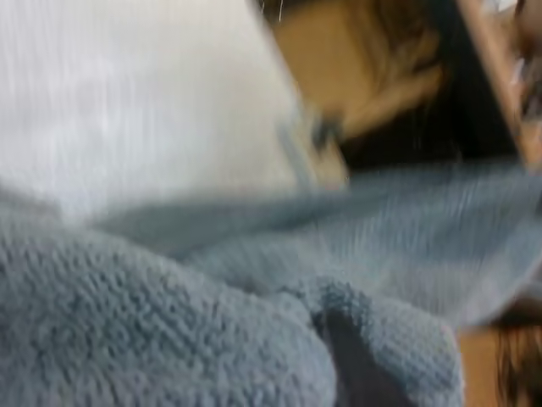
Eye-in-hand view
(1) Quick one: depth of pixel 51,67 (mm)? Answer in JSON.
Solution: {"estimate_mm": 351}
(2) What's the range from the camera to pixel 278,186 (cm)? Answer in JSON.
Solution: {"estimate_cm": 53}
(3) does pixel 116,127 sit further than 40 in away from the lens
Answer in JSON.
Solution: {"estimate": false}
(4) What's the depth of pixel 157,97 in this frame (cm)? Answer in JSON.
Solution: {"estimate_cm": 43}
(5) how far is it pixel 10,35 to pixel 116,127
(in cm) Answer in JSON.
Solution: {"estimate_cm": 9}
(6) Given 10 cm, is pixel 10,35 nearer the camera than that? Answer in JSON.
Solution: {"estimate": false}
